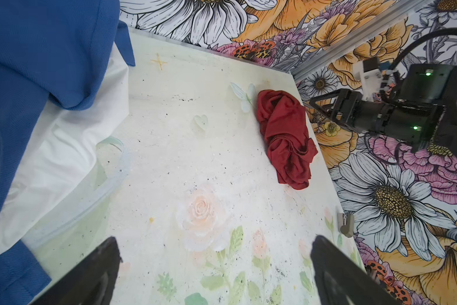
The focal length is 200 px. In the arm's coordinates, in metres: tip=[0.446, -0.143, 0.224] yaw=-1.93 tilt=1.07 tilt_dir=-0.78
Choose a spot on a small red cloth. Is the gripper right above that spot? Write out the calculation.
Small red cloth: at (292, 151)
Going straight down, the gripper lands at: (113, 247)
Gap right in the image ≈ 0.356 m
Gap up in the image ≈ 0.189 m
Image right, in the arm's axes = (cos(yaw), sin(yaw)) = (cos(-1.93), sin(-1.93)) = (-0.352, -0.936)
Image up, in the arm's axes = (-sin(yaw), cos(yaw)) = (0.936, -0.352)
Move = gap right × image right + gap up × image up = 0.356 × (-0.352, -0.936) + 0.189 × (0.936, -0.352) = (0.052, -0.400) m
Target = tip + move = (0.446, -0.143) + (0.052, -0.400) = (0.498, -0.543) m
Distance to move = √(0.052² + (-0.400)²) = 0.403 m
Lined up (within 0.02 m)? 0.403 ≥ 0.02, so no
